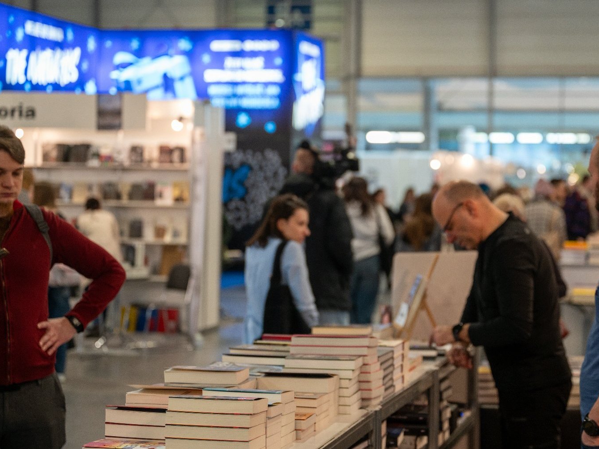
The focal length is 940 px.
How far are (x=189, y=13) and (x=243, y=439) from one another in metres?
18.6

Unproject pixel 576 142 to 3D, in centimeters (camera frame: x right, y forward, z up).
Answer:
(596, 1996, 176)

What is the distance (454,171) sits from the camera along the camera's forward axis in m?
16.9

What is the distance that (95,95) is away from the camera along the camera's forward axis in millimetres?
8845

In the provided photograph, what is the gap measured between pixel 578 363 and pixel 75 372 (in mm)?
4654

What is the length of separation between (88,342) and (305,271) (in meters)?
5.35

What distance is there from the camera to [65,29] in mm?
12766

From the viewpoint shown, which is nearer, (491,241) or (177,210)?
(491,241)

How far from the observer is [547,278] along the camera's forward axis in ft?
11.6

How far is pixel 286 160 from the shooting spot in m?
15.6

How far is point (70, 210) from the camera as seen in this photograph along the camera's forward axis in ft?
35.1

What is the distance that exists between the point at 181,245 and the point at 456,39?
1056 cm

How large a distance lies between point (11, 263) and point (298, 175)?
3869 millimetres

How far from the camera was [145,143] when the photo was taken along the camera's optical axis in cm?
1054

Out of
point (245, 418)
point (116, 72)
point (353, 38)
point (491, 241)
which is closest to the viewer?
point (245, 418)

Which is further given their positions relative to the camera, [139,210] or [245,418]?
[139,210]

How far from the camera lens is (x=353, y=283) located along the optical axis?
8.29 metres

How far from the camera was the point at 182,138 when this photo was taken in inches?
409

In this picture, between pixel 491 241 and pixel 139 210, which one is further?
pixel 139 210

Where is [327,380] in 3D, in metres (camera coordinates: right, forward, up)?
(0.08, 2.70, -0.45)

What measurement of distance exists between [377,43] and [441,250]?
11502mm

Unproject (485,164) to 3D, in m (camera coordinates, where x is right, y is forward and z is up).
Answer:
(3.49, 17.47, 1.12)

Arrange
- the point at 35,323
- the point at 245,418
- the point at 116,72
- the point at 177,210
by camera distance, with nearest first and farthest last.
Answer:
1. the point at 245,418
2. the point at 35,323
3. the point at 177,210
4. the point at 116,72
